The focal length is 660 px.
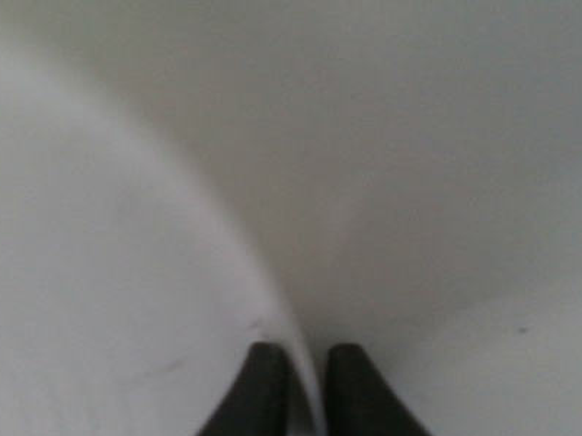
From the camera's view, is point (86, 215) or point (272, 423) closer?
point (272, 423)

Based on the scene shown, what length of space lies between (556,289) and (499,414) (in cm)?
2.6

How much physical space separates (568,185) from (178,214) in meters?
0.067

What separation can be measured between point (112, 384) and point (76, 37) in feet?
0.215

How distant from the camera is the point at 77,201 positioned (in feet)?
0.394

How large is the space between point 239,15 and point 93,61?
0.091ft

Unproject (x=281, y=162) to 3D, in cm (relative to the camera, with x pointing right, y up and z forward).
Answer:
(-0.2, 1.0, 11.8)

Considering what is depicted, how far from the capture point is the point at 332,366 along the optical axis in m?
0.109

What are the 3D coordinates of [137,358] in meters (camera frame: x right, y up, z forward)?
(-0.029, -0.027, 0.124)

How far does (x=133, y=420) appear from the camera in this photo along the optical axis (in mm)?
127

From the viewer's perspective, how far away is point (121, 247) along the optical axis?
121mm

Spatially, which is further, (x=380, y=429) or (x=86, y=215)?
(x=86, y=215)

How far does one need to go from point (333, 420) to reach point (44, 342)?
59mm

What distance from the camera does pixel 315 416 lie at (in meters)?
0.122

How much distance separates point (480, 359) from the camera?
12.1 centimetres

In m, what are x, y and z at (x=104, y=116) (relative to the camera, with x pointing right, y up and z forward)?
(-0.034, 0.018, 0.119)

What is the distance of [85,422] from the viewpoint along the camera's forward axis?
0.420 feet

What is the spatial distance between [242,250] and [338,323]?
0.89 inches

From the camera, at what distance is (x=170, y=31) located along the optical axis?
0.116 meters

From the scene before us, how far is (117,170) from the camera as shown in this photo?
0.391 feet

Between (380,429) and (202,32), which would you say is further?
(202,32)
